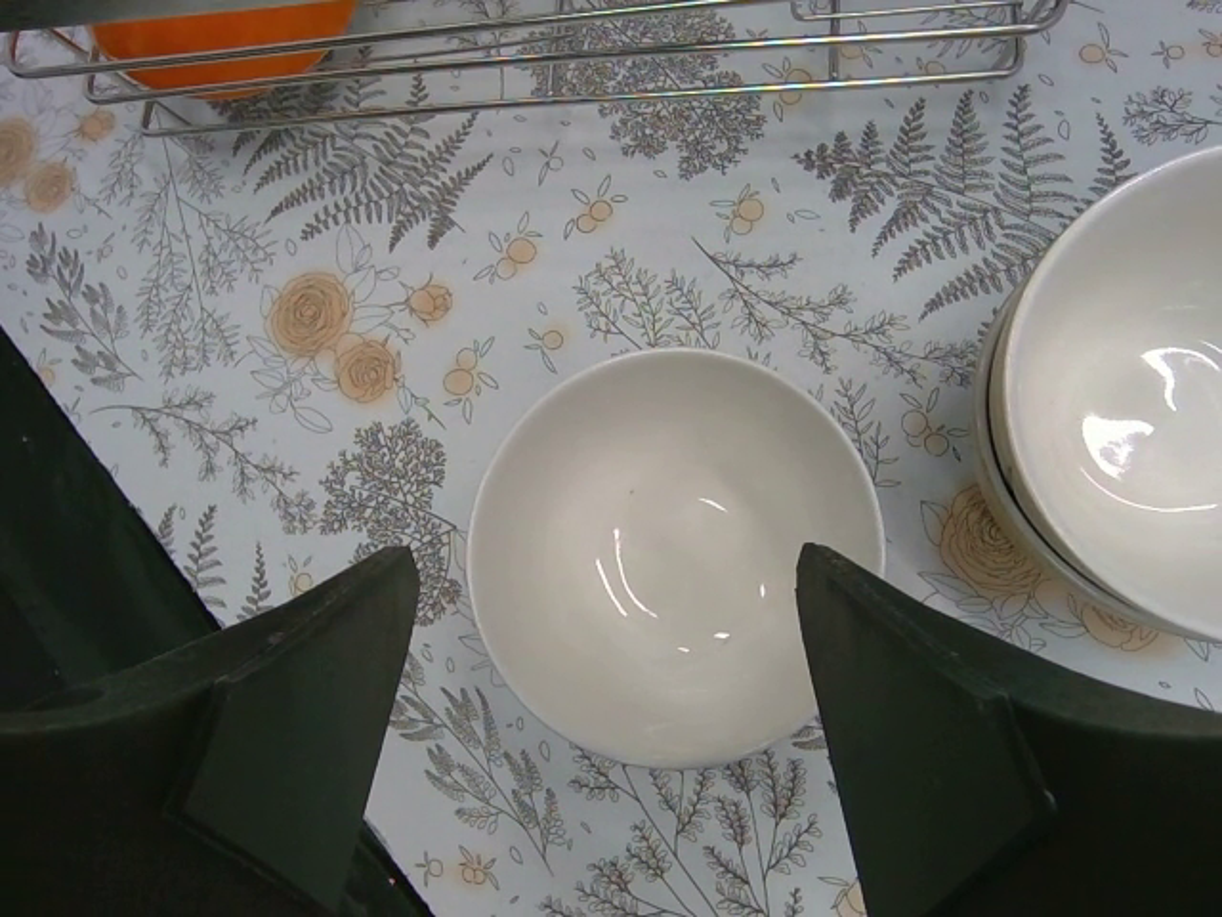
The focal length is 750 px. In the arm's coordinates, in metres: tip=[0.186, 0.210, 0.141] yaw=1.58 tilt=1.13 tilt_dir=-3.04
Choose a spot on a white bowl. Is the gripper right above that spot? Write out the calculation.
White bowl: pixel (652, 505)
Going straight down, the gripper lands at: (679, 606)
Offset right in the image ≈ -0.010 m
Offset up in the image ≈ 0.037 m
Image right, in the arm's axes = (cos(yaw), sin(yaw)) = (cos(1.58), sin(1.58)) = (-0.009, 1.000)
Image up, in the arm's axes = (-sin(yaw), cos(yaw)) = (-1.000, -0.009)
Move = offset right × image right + offset up × image up = -0.010 × (-0.009, 1.000) + 0.037 × (-1.000, -0.009) = (-0.037, -0.010) m
New position = tip + move = (0.186, 0.210) + (-0.037, -0.010) = (0.149, 0.200) m
Distance to move = √((-0.037)² + (-0.010)²) = 0.038 m
Lined up (within 0.02 m)? 0.038 ≥ 0.02, so no
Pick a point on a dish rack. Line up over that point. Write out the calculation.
Dish rack: pixel (575, 48)
Going straight down, the gripper lands at: (679, 606)
Offset right in the image ≈ -0.040 m
Offset up in the image ≈ 0.241 m
Image right, in the arm's axes = (cos(yaw), sin(yaw)) = (cos(1.58), sin(1.58)) = (-0.009, 1.000)
Image up, in the arm's axes = (-sin(yaw), cos(yaw)) = (-1.000, -0.009)
Move = offset right × image right + offset up × image up = -0.040 × (-0.009, 1.000) + 0.241 × (-1.000, -0.009) = (-0.241, -0.042) m
New position = tip + move = (0.186, 0.210) + (-0.241, -0.042) = (-0.055, 0.168) m
Distance to move = √((-0.241)² + (-0.042)²) = 0.245 m
Lined up already (within 0.02 m)? 0.245 ≥ 0.02, so no
